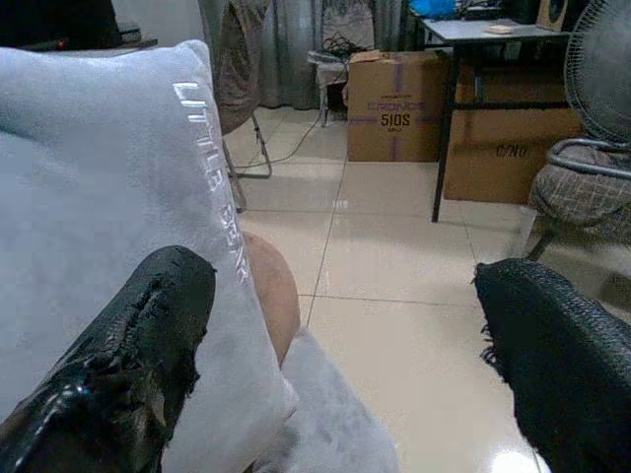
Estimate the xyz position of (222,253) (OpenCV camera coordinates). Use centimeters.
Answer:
(-7.7, 1.7, 33.0)

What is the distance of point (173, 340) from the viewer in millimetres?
74

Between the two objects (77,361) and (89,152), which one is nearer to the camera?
(77,361)

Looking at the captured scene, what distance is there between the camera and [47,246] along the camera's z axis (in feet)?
0.78

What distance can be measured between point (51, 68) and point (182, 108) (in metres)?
0.08

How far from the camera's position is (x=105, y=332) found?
0.07 m

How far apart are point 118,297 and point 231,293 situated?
272mm

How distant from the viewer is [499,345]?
9.0cm

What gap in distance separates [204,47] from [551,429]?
387 millimetres

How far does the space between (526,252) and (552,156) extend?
16.68 inches

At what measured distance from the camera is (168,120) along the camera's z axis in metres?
0.29

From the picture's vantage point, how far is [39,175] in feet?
0.79

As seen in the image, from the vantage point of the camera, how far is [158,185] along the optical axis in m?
0.28

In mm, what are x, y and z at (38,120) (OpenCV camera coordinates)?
(-166, -67, 241)

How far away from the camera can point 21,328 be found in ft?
0.73

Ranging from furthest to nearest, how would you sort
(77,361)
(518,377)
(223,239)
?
(223,239), (518,377), (77,361)

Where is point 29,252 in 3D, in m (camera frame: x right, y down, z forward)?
(-0.165, 0.012, 0.231)

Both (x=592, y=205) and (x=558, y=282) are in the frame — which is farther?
(x=592, y=205)

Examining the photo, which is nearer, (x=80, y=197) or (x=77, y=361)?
(x=77, y=361)

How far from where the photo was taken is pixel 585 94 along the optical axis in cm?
106.1

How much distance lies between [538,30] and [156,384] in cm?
164.6

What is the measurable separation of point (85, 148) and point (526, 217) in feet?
3.80

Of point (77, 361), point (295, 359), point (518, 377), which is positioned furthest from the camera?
point (295, 359)
